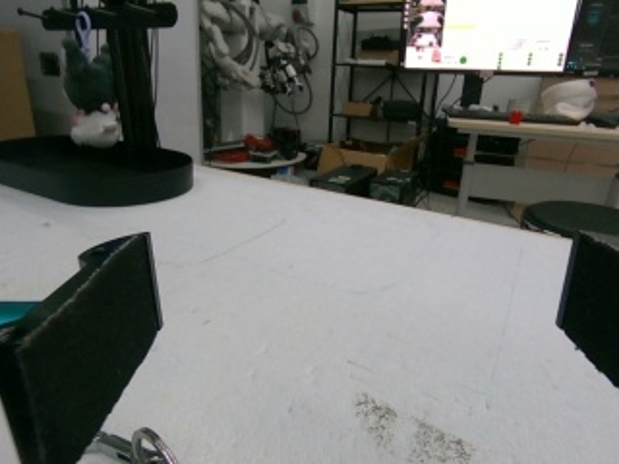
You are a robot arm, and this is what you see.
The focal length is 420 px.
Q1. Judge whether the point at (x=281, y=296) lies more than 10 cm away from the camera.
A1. Yes.

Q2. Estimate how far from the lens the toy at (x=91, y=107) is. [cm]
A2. About 51.8 cm.

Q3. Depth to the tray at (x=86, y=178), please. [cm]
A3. About 40.5 cm.

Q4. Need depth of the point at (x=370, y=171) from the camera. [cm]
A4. About 189.6 cm.

